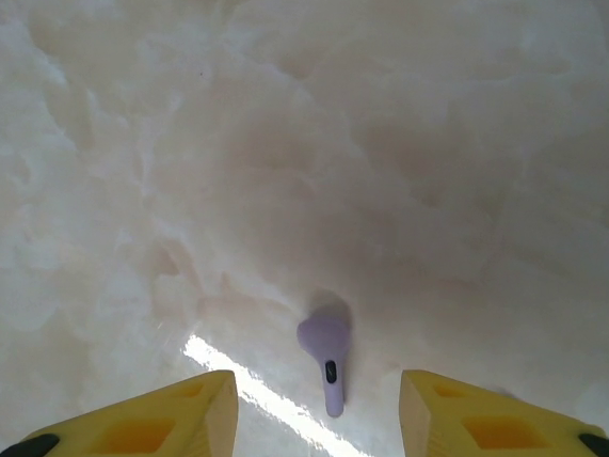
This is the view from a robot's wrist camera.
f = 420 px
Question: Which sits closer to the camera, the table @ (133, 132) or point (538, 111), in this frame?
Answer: Point (538, 111) is closer to the camera.

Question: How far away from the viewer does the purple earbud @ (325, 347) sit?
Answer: 133 millimetres from the camera.

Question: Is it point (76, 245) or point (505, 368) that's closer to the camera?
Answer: It looks like point (505, 368) is nearer.

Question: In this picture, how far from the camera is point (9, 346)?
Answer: Estimated at 165 millimetres.

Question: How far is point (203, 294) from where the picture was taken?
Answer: Roughly 146 millimetres.

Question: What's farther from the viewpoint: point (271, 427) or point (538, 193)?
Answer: Point (271, 427), it's more distant.

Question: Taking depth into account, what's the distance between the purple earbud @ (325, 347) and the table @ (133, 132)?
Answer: Around 99 millimetres, point to point.

